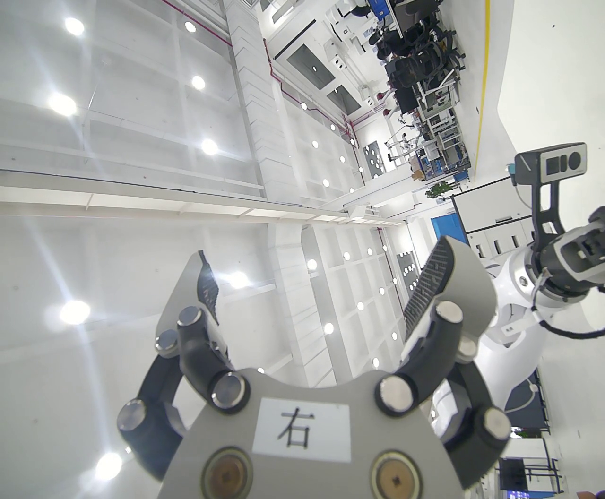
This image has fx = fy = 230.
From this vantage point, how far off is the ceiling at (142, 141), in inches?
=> 139.2 in
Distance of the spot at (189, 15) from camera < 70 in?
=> no
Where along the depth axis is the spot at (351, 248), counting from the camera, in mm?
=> 6165 mm
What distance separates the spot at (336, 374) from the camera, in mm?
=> 5020 mm
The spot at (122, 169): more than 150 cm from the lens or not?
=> yes
